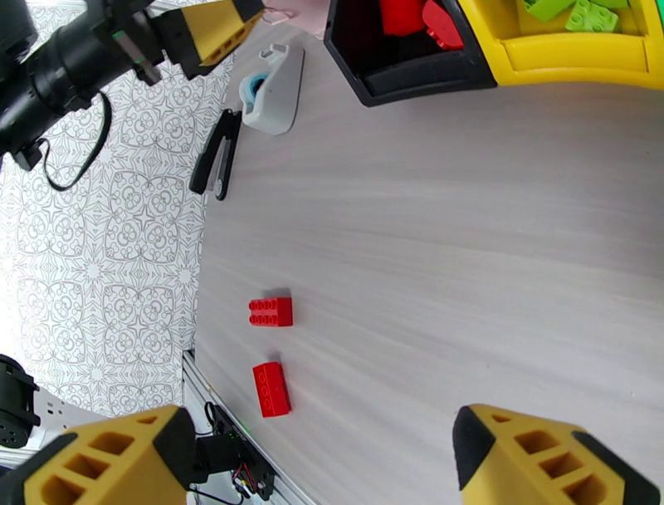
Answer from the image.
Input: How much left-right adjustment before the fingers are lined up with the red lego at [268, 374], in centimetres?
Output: Just about 7.2 cm to the left.
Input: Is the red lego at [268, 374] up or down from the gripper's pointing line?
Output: Move down.
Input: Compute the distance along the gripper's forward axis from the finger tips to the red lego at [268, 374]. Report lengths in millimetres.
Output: Looks like 216 mm.
